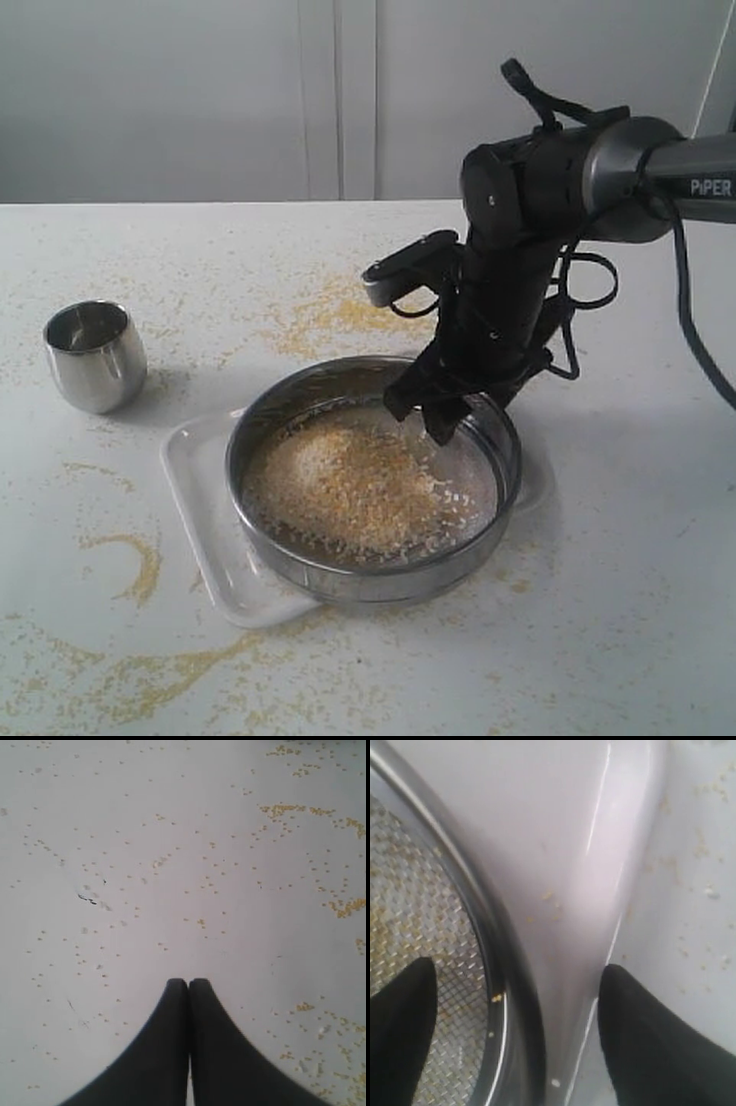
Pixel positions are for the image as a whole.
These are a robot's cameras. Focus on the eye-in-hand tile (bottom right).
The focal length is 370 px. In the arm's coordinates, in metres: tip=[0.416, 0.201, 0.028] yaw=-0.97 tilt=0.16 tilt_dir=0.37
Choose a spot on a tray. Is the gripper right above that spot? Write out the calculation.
Tray: pixel (584, 854)
Spot straight below the gripper: (519, 994)
Error right in the image ≈ 0.022 m
Error up in the image ≈ 0.048 m
Image right, in the arm's axes = (cos(yaw), sin(yaw)) = (cos(-0.97), sin(-0.97)) = (0.565, -0.825)
Image up, in the arm's axes = (-sin(yaw), cos(yaw)) = (0.825, 0.565)
Move = error right · image right + error up · image up = 0.022 · (0.565, -0.825) + 0.048 · (0.825, 0.565) = (0.052, 0.009) m
Target = tip + move = (0.416, 0.201) + (0.052, 0.009) = (0.468, 0.210) m
Distance to move = √(0.052² + 0.009²) = 0.053 m
Lined up (within 0.02 m)? 0.053 ≥ 0.02, so no
